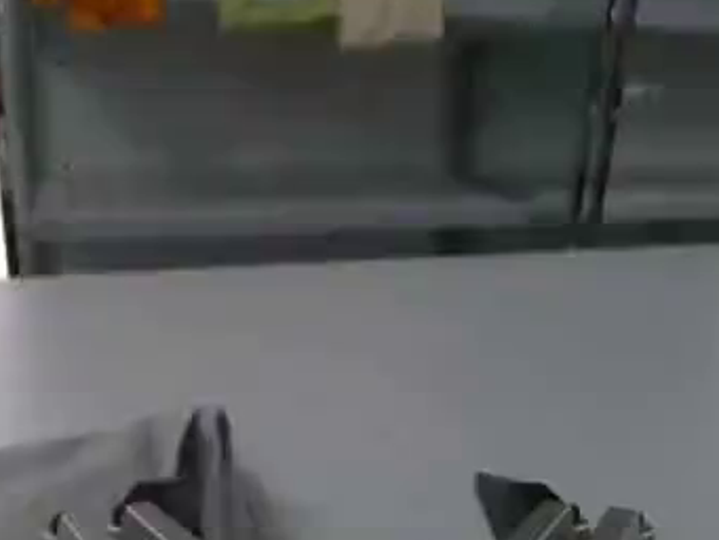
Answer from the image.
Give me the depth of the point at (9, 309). Depth: 0.501 m.
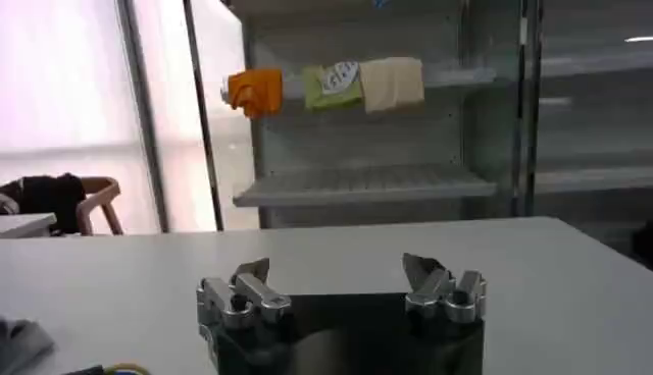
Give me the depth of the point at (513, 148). Depth: 1.012 m.
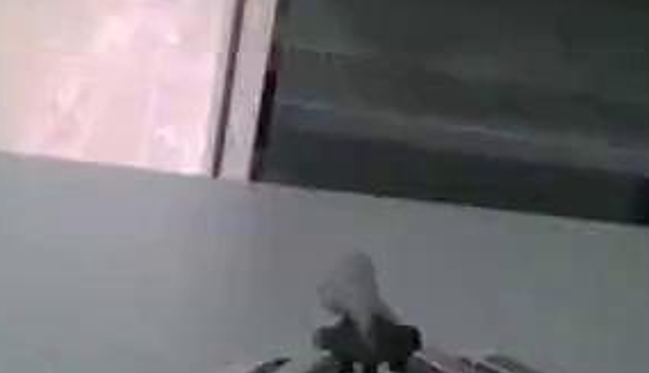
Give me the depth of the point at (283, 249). Depth: 0.456 m.
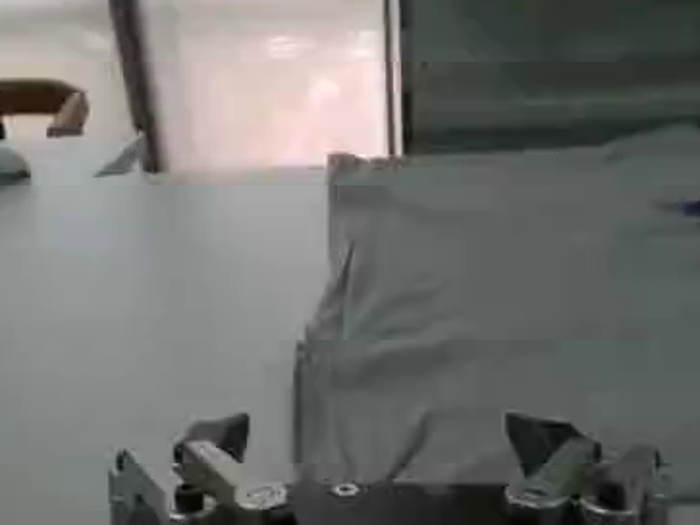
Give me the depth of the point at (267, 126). Depth: 1.794 m.
